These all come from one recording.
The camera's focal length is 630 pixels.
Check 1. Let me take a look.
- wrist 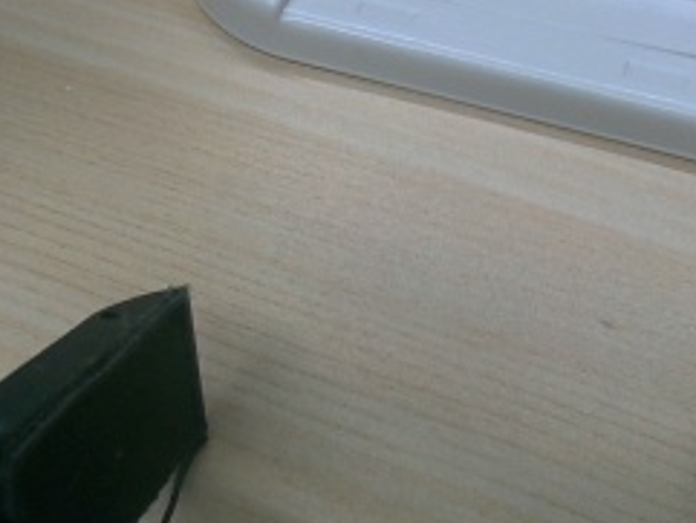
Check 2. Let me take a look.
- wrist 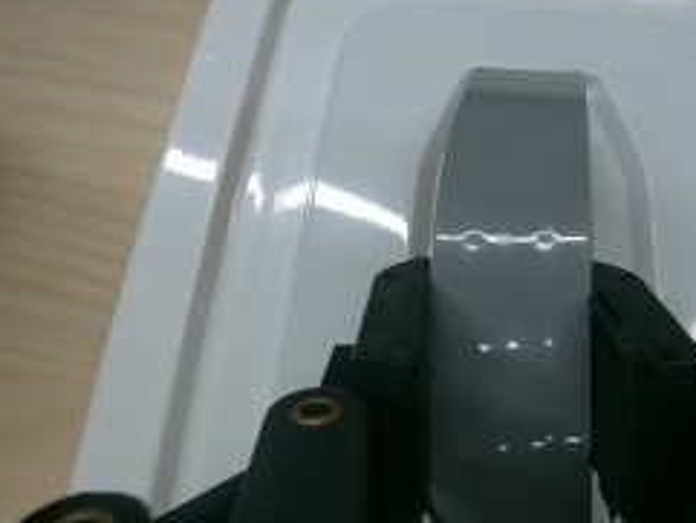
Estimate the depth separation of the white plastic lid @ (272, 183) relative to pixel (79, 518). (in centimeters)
It's 14.3 centimeters farther away.

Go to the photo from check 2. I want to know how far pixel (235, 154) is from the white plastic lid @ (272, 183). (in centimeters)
roughly 1.5 centimeters

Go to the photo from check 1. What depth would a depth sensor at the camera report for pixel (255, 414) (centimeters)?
Depth: 10.0 centimeters.

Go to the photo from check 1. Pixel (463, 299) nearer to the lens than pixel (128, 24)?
Yep

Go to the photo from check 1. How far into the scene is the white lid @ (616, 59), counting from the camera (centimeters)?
It's roughly 11.1 centimeters from the lens.

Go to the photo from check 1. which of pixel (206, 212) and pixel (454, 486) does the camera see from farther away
Pixel (206, 212) sits farther back.

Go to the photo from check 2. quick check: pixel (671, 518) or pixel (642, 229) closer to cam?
Pixel (671, 518) is closest.

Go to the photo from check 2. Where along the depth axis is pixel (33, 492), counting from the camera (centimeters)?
It's about 18.4 centimeters away.

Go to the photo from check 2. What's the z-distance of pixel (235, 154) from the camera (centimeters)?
The depth is 20.9 centimeters.

